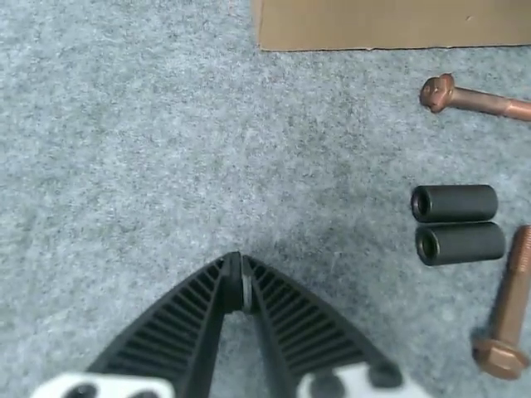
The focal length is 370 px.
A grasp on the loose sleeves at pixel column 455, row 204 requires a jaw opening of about 17 mm.
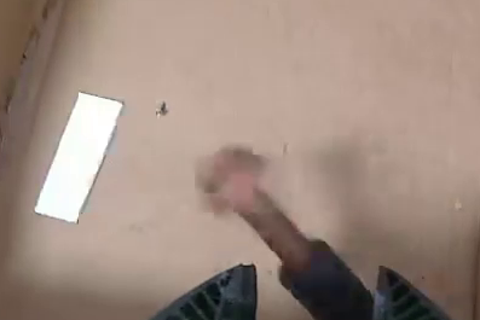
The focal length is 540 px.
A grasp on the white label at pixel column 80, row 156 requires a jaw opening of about 19 mm.
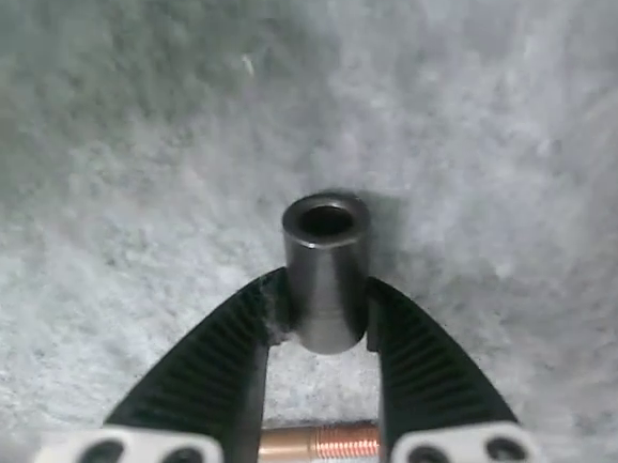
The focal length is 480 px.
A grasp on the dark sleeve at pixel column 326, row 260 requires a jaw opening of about 18 mm.
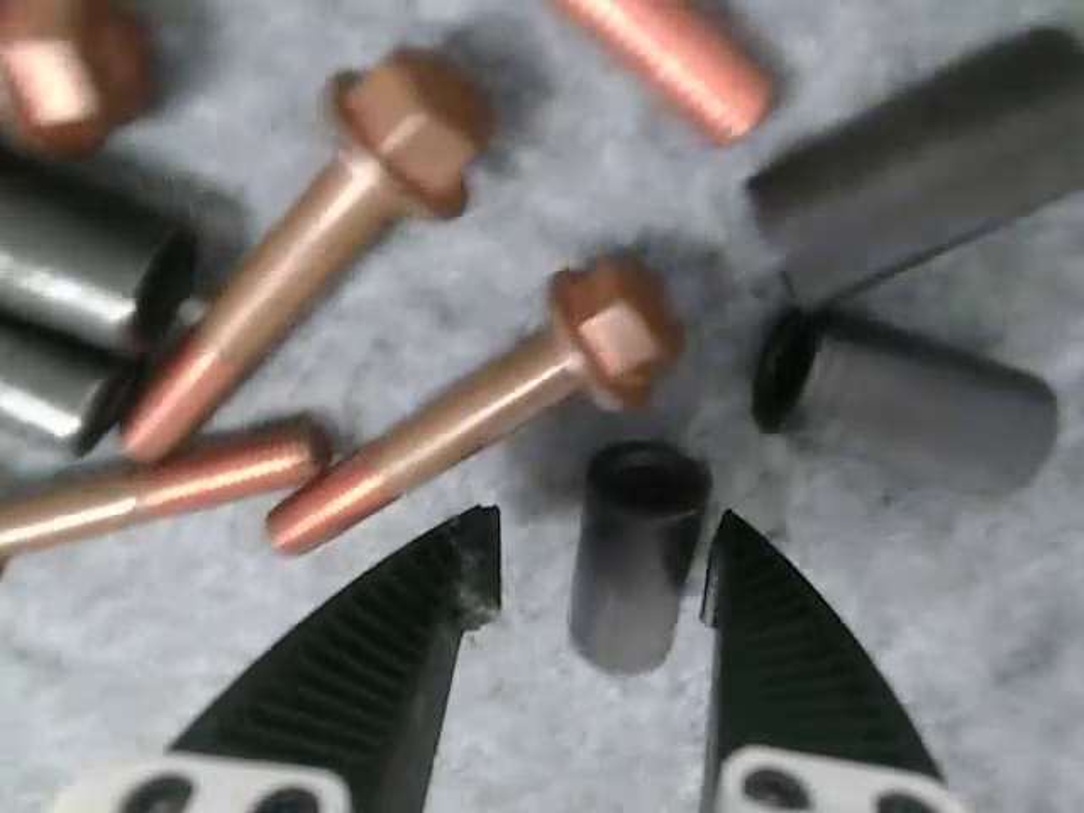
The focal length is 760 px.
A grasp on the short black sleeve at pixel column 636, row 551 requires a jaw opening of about 18 mm.
